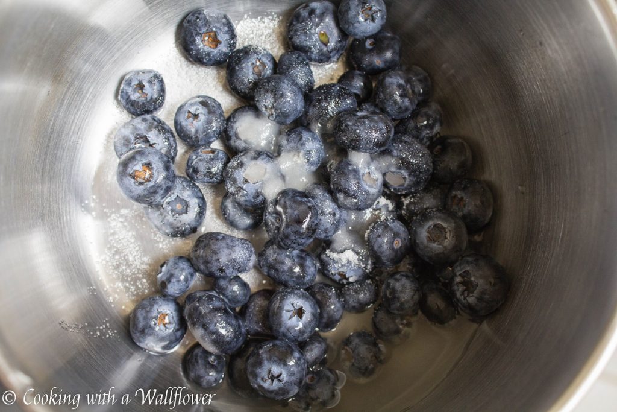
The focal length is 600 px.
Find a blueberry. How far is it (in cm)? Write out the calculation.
Pixel: (479, 285)
Edge pixels: (473, 253), (483, 315)
Size in pixels = sqrt((483 - 473)**2 + (315 - 253)**2) = 63 px
Physical size ~ 1.7 cm
Depth = focal length * physical size / size in pixels = 600 * 1.7 / 63 = 16.2 cm
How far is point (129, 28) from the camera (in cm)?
18.2
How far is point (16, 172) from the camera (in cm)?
16.1
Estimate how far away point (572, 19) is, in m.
0.14
